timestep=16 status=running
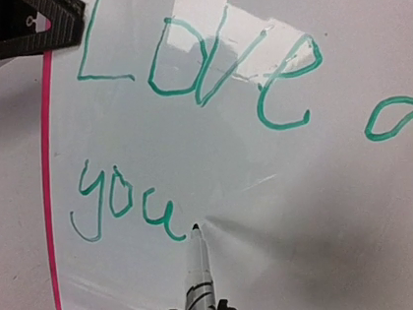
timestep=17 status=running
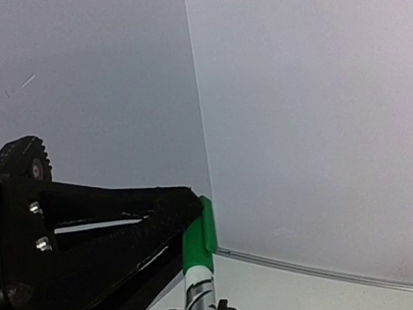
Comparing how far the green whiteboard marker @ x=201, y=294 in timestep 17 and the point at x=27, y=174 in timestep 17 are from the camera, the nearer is the green whiteboard marker @ x=201, y=294 in timestep 17.
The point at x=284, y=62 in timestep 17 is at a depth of 0.591 m.
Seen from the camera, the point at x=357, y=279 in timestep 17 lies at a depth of 0.609 m.
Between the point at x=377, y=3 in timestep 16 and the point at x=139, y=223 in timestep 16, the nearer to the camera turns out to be the point at x=377, y=3 in timestep 16.
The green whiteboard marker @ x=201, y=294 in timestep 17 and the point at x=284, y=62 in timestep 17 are 0.557 m apart.
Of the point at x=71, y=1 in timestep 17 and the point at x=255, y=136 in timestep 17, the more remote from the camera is the point at x=255, y=136 in timestep 17.
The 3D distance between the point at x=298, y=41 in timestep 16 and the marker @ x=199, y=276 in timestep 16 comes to 0.091 m.
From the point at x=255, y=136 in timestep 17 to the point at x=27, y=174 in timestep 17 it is 0.546 m.
